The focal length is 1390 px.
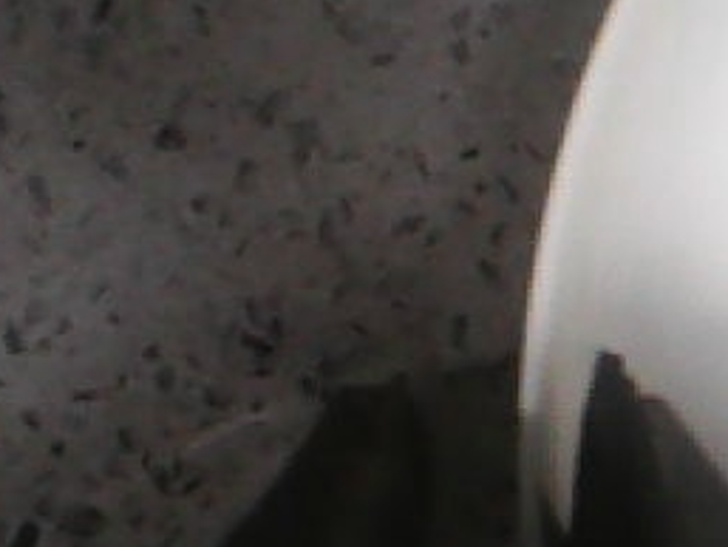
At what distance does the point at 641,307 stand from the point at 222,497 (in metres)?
0.044

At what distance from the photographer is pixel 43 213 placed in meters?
0.134

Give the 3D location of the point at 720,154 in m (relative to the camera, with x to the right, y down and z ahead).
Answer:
(0.036, -0.012, 0.138)

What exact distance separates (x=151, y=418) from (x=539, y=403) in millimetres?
37

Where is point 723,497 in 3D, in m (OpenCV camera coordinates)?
(0.027, 0.017, 0.104)

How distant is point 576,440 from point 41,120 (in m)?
0.059

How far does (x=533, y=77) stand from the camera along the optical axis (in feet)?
0.453

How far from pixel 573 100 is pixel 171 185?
0.041 m

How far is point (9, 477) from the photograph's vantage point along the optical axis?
0.133 metres

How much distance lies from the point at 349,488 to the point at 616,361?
0.039m

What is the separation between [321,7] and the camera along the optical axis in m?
0.137

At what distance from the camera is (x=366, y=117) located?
0.449 ft

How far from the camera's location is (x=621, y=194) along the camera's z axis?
13.7 centimetres

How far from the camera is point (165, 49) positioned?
5.32 inches

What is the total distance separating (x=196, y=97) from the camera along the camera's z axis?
13.5 centimetres

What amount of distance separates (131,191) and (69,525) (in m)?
0.031

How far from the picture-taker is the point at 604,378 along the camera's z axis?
0.424 ft

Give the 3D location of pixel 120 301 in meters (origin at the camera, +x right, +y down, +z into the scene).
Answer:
(-0.023, 0.003, 0.134)
